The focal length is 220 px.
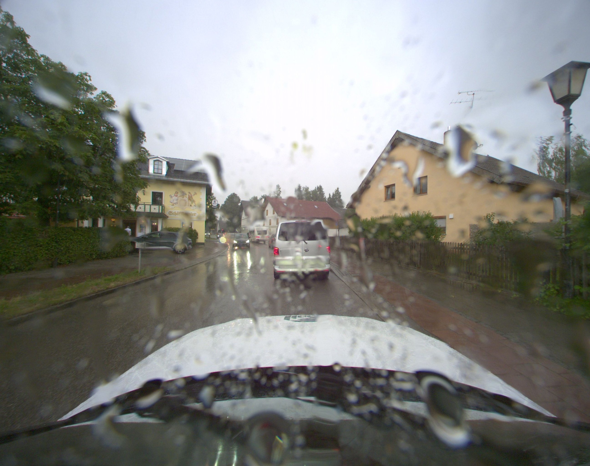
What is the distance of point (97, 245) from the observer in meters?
10.7

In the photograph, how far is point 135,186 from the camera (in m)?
11.4

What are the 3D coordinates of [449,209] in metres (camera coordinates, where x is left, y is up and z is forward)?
(-8.76, 1.29, 12.85)

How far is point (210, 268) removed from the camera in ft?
33.2

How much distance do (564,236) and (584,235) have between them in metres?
0.39

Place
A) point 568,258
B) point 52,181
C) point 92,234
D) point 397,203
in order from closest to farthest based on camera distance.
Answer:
point 568,258 → point 52,181 → point 92,234 → point 397,203

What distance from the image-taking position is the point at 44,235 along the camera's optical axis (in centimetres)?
836

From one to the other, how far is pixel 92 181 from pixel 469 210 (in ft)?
58.3

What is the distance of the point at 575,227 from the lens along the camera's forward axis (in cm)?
372

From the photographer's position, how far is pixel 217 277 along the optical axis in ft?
26.0

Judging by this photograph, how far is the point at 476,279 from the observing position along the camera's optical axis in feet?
19.1

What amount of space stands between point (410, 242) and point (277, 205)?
39788 millimetres

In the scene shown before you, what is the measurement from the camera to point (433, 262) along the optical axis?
750 centimetres

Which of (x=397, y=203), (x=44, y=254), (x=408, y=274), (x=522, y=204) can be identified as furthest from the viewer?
(x=397, y=203)

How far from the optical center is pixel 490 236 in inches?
355

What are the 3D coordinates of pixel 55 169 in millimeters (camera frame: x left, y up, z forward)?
(8407, 2112, 7628)

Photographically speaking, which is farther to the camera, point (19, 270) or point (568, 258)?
point (19, 270)

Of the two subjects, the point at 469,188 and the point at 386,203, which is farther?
the point at 386,203

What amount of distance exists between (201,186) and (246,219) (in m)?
47.7

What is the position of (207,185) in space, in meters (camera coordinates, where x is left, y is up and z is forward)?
(10.14, 5.03, 24.53)

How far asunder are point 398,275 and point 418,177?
33.7ft

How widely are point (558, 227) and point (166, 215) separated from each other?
86.2 feet

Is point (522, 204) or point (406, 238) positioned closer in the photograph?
point (406, 238)
